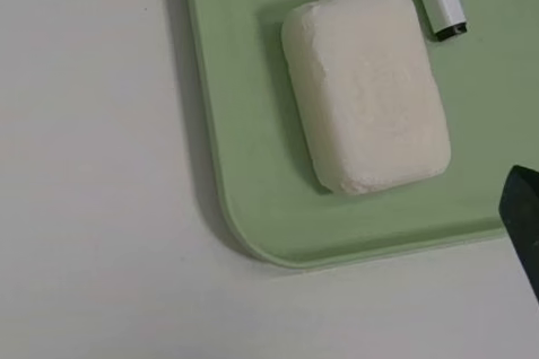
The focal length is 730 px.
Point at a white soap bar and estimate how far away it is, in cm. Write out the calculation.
Pixel: (372, 113)
Opposite edges: (298, 108), (432, 74)
Span in pixels = √((432 − 298)² + (108 − 74)²) = 138 px
Real span ≈ 6.2 cm
Distance = focal length × real span ÷ span in pixels = 730 × 6.2 ÷ 138 = 32.8 cm
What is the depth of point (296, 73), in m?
0.318
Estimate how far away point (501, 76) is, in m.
0.366
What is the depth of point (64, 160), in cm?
29.7
